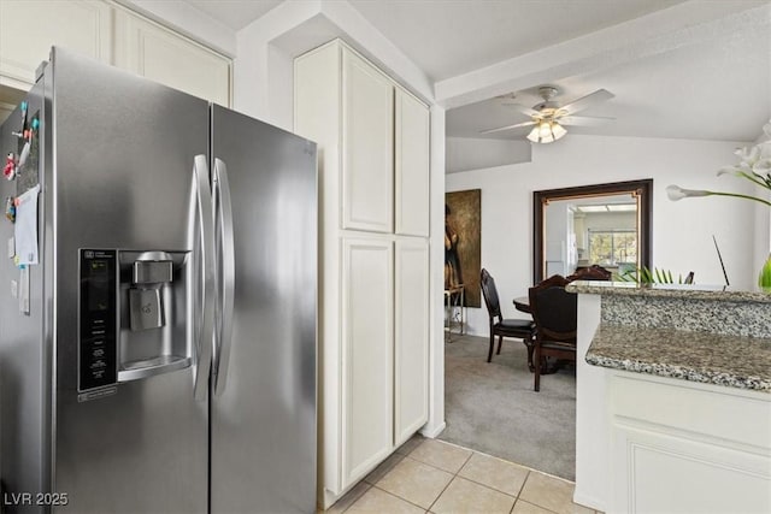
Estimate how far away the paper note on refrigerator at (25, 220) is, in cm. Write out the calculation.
Edges: (28, 189), (26, 265)
Real span ≈ 21.1 cm
Apparent span = √((28 - 26)² + (265 - 189)²) = 76 px
Focal length ≈ 370 px
Distance = focal length × real span / apparent span = 370 × 21.1 / 76 = 102.7 cm
